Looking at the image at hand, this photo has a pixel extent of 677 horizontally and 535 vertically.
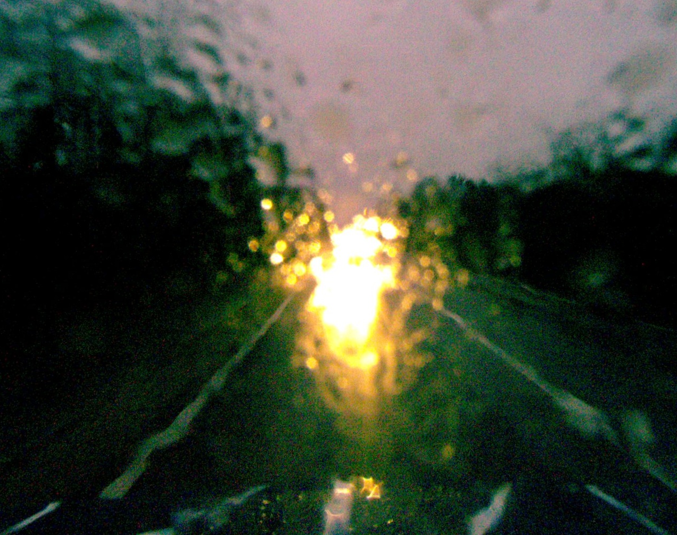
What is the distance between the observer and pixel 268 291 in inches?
653

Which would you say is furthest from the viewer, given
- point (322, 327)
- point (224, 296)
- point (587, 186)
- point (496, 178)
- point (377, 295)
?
point (587, 186)

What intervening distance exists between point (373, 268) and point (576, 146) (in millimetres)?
63838

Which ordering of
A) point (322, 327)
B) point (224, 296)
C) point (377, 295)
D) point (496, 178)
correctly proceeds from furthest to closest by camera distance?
point (496, 178) > point (224, 296) > point (377, 295) > point (322, 327)

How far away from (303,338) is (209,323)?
11.6 feet

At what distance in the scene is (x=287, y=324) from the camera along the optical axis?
9359mm

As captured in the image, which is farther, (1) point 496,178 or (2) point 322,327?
(1) point 496,178

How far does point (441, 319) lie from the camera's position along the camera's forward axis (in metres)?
9.52

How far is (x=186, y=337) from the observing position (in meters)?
9.59

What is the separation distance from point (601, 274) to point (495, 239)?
1508cm

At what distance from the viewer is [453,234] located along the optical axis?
155 feet

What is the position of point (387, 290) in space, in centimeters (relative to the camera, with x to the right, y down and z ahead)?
(145, 69, 1437)

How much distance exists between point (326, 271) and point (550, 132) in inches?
2708

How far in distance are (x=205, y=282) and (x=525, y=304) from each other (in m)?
13.9

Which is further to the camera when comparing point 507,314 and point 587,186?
point 587,186

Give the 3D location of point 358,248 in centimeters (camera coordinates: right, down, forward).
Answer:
(125, -119, 3048)

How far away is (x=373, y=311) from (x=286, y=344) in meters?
3.25

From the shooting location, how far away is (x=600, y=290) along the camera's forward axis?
1867cm

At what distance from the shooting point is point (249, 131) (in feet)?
119

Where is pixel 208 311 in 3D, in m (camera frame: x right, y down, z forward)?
(-3.37, 1.13, 12.61)

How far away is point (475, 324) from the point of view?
885 centimetres

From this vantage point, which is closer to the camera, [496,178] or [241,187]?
[496,178]

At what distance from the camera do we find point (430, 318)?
963 cm
